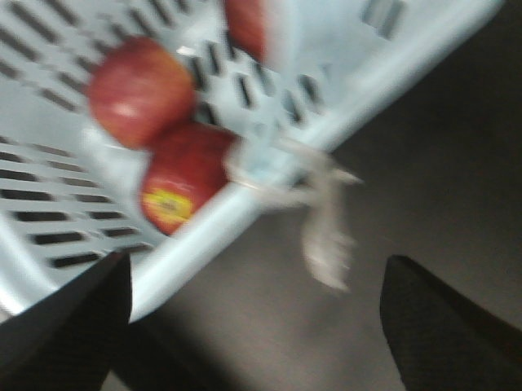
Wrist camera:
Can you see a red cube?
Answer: No.
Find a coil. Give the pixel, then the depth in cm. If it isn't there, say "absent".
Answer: absent
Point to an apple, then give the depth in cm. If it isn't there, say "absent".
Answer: (184, 176), 26 cm
